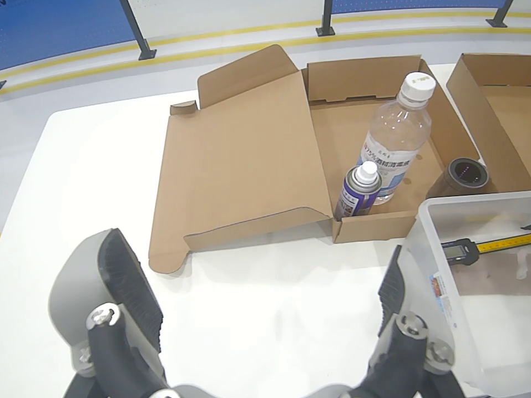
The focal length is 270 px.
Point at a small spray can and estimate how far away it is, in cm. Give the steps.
Location: (363, 181)
Opposite edges: (343, 187), (376, 197)
Size in the image = √((376 - 343)² + (197 - 187)²) = 34 px
Actual size ≈ 4.1 cm
Distance from the camera = focal length · actual size / size in the image = 270 · 4.1 / 34 = 32.6 cm
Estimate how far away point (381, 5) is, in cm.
198.5
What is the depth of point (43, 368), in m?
0.340
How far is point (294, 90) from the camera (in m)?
0.450
